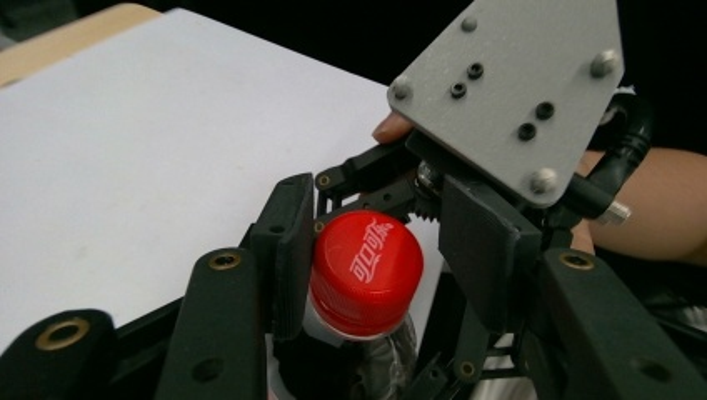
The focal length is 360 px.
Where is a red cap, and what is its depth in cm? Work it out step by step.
Position in the image: (364, 272)
Edge pixels: (338, 334), (386, 215)
Span in the image = √((386 − 338)² + (334 − 215)²) = 128 px
True span ≈ 3.7 cm
Distance from the camera = focal length × true span / span in the image = 360 × 3.7 / 128 = 10.4 cm
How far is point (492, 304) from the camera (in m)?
0.078
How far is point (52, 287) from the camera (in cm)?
26.8
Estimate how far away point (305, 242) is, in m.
0.093
